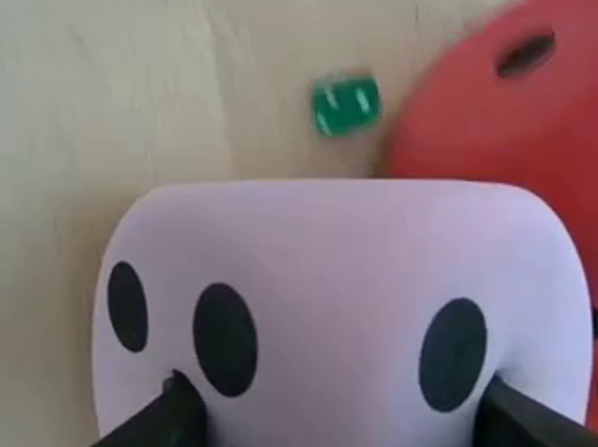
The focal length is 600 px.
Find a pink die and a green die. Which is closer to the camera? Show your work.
Pink die: at (338, 299), depth ≈ 8.0 cm
Green die: at (347, 101), depth ≈ 16.1 cm
Compare the depths: 8.0 < 16.1
Closer: pink die
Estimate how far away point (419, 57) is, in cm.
17.4
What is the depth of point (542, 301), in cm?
9.9
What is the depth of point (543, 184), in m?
0.132
